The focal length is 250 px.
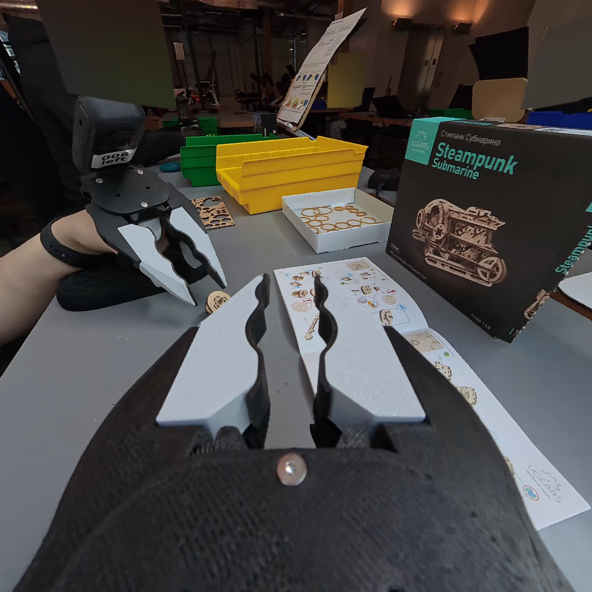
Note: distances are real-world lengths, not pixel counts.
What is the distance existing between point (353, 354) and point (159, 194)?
11.09 inches

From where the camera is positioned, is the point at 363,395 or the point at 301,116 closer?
the point at 363,395

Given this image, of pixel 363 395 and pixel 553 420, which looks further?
pixel 553 420

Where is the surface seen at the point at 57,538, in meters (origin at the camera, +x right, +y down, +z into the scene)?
(-0.043, 0.043, 0.045)

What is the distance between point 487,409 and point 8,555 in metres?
0.319

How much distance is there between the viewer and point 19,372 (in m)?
0.229

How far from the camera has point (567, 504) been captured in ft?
0.494

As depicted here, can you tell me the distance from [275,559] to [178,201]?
31.3cm

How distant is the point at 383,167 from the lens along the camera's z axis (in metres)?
3.368

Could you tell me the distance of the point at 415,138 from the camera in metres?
0.283

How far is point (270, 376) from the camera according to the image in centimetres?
22.3

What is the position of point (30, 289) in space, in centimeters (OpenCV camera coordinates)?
(-32.8, -0.8, 30.8)

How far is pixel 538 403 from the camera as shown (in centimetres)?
20.0

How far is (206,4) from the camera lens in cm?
477.7

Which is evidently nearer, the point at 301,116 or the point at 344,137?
the point at 301,116

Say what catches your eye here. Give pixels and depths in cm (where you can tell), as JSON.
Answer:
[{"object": "instruction booklet", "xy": [375, 294], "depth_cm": 29.2}, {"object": "yellow bin", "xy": [288, 173], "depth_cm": 48.9}, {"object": "assembly", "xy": [217, 301]}, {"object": "green bin", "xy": [198, 160], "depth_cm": 66.6}, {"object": "plywood sheet", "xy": [213, 211], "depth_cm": 52.4}]

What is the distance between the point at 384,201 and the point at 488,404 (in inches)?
18.81

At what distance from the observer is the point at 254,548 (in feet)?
0.133
